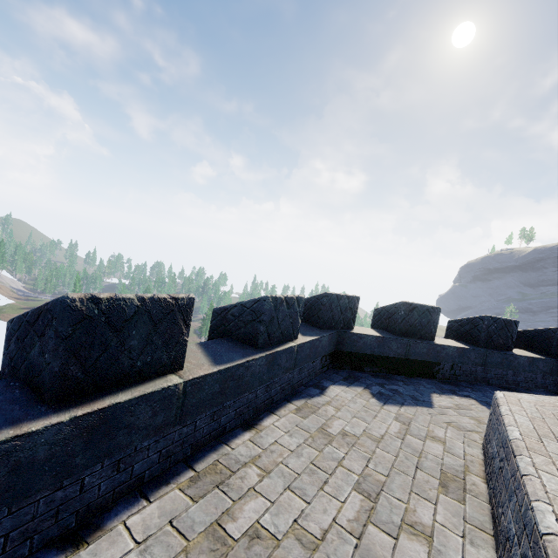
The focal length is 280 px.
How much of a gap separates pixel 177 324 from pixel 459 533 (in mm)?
3834

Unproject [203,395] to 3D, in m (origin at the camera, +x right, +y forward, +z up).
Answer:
(-0.92, 3.41, -1.42)

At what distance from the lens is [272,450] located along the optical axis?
383 cm

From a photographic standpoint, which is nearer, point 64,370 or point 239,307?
point 64,370

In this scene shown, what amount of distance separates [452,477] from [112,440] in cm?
444

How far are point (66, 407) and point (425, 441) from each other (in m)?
5.19

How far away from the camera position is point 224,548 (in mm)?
2445

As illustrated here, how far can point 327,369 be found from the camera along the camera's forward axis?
724 centimetres

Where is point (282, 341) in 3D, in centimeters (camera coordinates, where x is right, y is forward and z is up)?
(7, 526, -118)

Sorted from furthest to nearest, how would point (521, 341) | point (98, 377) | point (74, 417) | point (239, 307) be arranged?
point (521, 341) > point (239, 307) > point (98, 377) > point (74, 417)

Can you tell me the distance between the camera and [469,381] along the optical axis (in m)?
8.45

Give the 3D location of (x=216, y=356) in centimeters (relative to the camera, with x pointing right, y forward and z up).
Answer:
(-90, 401, -111)

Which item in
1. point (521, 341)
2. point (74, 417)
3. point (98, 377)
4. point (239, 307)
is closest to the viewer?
point (74, 417)

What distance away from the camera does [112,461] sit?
256cm

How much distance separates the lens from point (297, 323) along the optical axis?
563cm

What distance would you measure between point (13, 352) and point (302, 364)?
443 cm

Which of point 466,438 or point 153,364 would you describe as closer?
point 153,364

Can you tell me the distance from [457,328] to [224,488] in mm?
9497

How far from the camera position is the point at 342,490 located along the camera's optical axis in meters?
3.32

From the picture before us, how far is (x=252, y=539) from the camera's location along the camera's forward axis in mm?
2576

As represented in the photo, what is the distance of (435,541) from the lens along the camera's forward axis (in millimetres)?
2859

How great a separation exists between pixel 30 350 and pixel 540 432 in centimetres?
572

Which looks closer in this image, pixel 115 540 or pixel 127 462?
pixel 115 540
